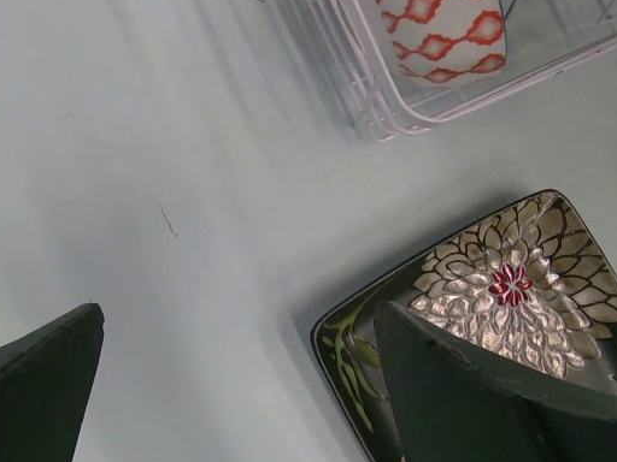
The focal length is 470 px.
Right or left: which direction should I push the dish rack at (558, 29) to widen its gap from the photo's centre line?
right
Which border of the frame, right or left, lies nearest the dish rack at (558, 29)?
right
